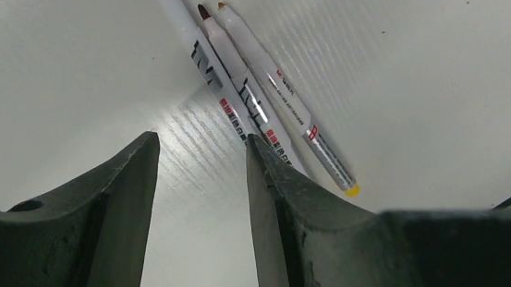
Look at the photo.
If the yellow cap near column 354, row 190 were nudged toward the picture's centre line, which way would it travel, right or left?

left

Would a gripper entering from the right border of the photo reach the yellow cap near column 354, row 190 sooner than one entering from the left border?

yes

